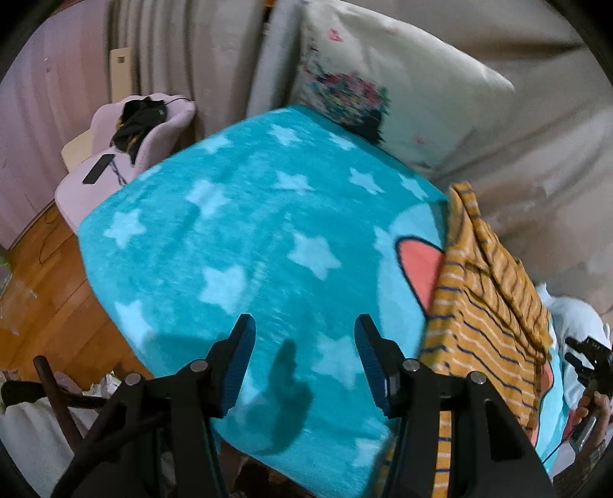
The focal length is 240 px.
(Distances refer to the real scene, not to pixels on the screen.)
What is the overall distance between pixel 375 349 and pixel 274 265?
169 mm

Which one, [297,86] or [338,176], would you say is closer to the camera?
[338,176]

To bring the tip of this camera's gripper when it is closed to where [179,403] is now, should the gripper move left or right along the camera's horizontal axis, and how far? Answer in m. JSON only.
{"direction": "left", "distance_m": 0.038}

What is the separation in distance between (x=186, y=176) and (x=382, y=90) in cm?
32.1

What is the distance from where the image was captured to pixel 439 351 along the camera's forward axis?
21.3 cm

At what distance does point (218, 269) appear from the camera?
22.5 centimetres

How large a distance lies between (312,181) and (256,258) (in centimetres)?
14.5

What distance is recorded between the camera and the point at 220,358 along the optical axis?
80 millimetres

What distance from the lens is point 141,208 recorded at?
229mm

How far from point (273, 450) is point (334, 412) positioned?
6.7 centimetres

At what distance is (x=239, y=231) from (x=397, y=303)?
0.653 feet

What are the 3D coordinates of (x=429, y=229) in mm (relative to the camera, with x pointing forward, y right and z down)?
(342, 201, -44)

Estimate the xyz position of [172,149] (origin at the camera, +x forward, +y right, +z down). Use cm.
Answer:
(67.0, -46.6, -37.8)

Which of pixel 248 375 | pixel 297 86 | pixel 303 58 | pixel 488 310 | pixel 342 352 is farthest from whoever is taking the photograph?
pixel 297 86

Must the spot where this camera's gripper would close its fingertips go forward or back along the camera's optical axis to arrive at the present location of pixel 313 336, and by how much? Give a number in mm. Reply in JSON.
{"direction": "forward", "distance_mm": 86}

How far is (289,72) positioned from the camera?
1.309ft

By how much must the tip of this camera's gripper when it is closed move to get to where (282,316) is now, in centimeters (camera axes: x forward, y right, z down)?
(8.8, -2.1, 2.2)

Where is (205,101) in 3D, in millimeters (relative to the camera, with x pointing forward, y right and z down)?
(622, -339, -532)

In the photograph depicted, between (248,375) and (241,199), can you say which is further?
(241,199)

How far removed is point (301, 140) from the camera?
363 millimetres

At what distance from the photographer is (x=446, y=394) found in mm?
61

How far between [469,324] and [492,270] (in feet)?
0.394

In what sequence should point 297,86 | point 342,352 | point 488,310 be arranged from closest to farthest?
point 342,352, point 488,310, point 297,86

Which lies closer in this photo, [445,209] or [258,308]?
[258,308]

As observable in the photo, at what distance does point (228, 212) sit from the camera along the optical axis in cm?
25.9

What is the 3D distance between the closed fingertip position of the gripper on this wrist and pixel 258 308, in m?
0.097

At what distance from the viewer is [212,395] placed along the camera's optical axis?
64 mm
